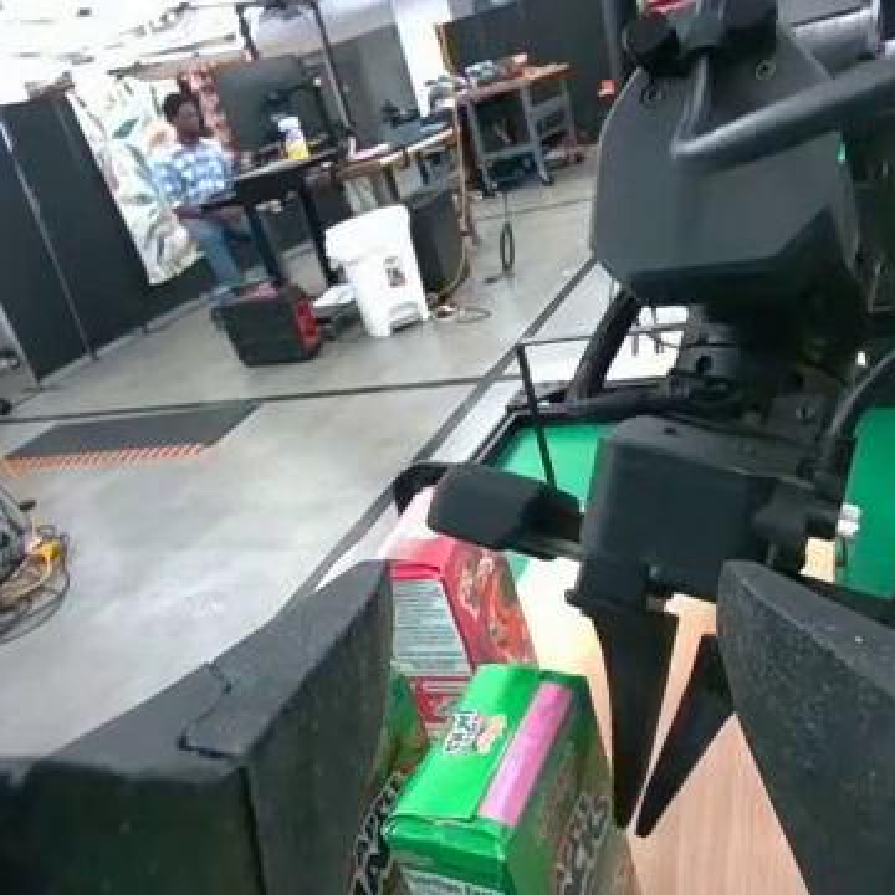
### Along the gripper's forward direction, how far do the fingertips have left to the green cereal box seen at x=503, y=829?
8.0 centimeters

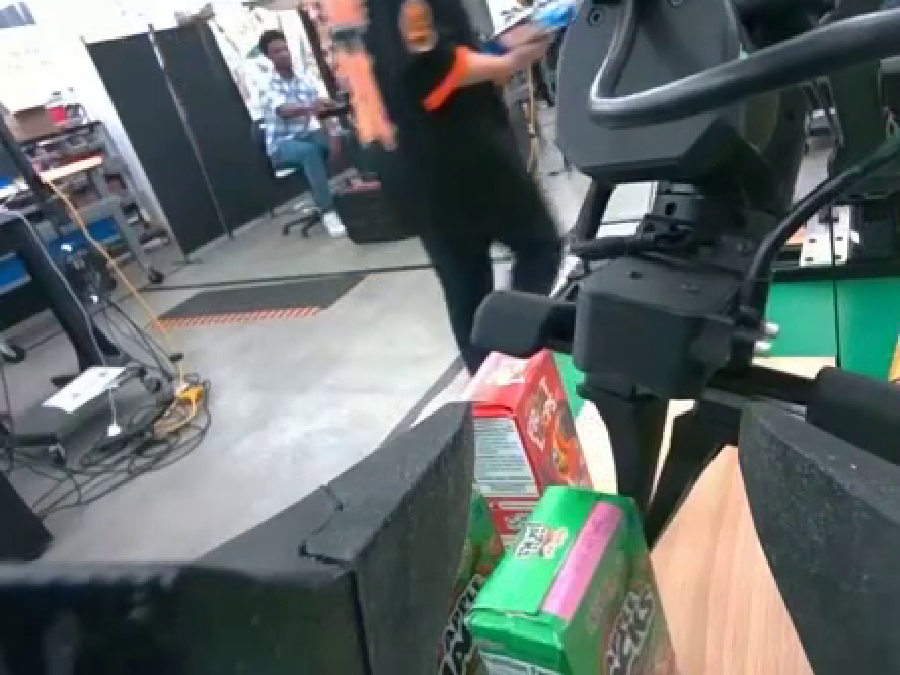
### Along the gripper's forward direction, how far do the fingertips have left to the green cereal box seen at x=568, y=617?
8.4 centimeters

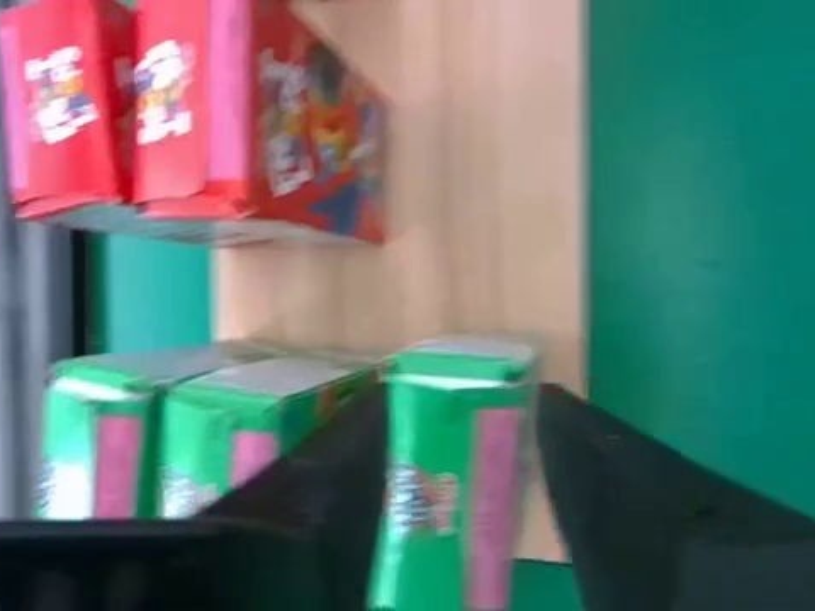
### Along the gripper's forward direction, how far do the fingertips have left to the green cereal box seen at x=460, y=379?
3.1 centimeters

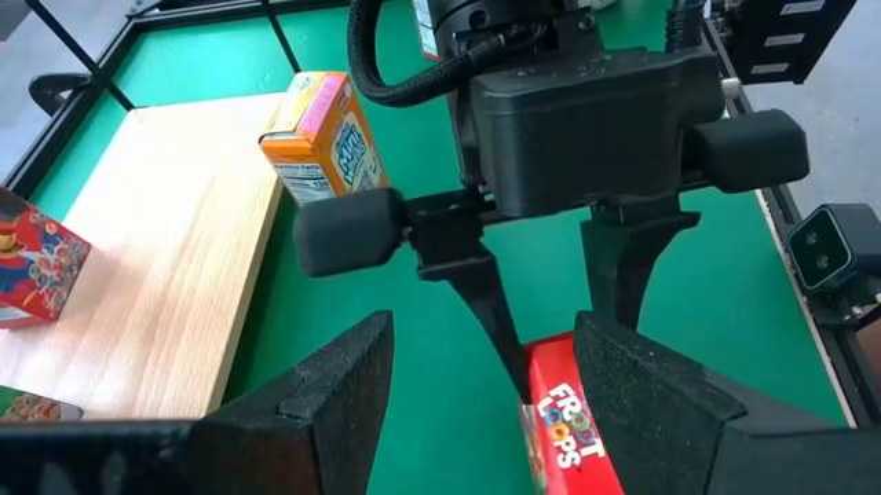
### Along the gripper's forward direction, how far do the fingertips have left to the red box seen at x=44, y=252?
21.1 centimeters

